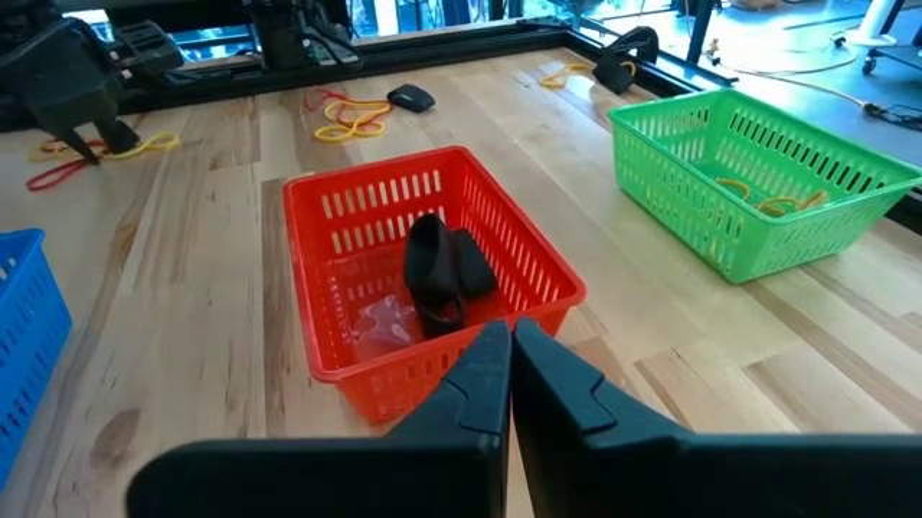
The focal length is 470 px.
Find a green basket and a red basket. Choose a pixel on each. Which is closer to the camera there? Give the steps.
Green basket: at (696, 138), depth ≈ 36.6 cm
Red basket: at (353, 207), depth ≈ 28.9 cm
Comparison: 28.9 < 36.6
Closer: red basket
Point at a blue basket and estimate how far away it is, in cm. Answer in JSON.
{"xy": [33, 310], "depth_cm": 22.8}
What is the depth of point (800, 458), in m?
0.034
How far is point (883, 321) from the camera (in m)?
0.248
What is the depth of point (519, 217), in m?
0.237
